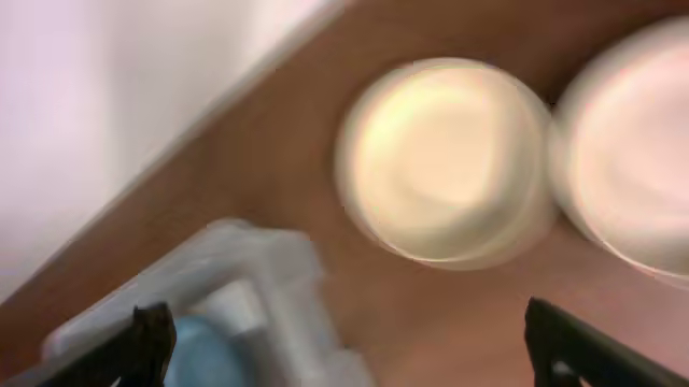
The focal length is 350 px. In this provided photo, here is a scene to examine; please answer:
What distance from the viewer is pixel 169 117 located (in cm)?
50.5

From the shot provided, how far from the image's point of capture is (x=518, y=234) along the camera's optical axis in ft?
1.191

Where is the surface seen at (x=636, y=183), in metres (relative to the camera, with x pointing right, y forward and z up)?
(0.275, 0.322, 0.008)

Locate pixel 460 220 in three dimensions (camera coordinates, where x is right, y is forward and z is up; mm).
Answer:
(132, 387, -32)

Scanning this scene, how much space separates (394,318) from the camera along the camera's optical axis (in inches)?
16.43

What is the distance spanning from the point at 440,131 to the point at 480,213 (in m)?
0.102

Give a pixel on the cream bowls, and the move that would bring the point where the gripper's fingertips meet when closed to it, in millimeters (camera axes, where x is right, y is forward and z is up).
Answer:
(447, 161), offset (120, 300, 69)

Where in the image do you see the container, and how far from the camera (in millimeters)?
[248, 281], 512 millimeters

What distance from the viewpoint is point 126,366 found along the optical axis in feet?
0.260

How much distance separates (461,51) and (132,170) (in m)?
0.534

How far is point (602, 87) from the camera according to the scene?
332 mm

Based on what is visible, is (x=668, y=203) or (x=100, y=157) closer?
(x=668, y=203)

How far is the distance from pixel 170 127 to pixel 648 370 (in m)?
0.572

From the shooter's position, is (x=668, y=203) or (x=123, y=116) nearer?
(x=668, y=203)

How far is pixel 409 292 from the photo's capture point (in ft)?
1.348

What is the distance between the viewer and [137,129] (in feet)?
1.635

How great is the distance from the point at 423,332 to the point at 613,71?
0.330m

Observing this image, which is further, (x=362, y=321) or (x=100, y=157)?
(x=100, y=157)

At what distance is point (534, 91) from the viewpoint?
363 mm
